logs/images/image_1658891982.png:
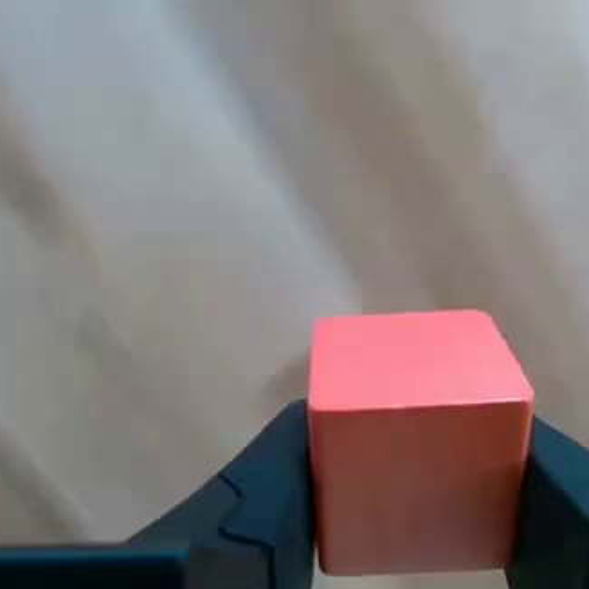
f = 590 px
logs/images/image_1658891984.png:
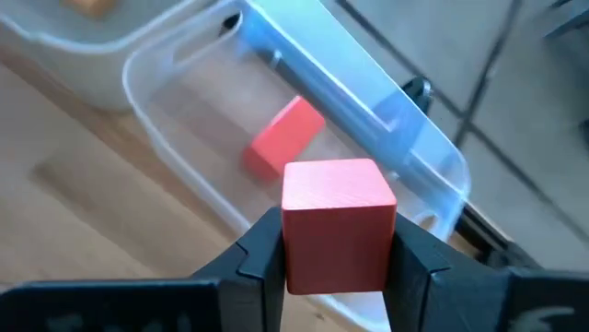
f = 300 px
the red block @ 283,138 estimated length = 7 cm
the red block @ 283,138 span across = 3 cm
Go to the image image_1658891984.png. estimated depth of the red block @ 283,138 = 21 cm
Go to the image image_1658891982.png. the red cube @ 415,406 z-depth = 7 cm
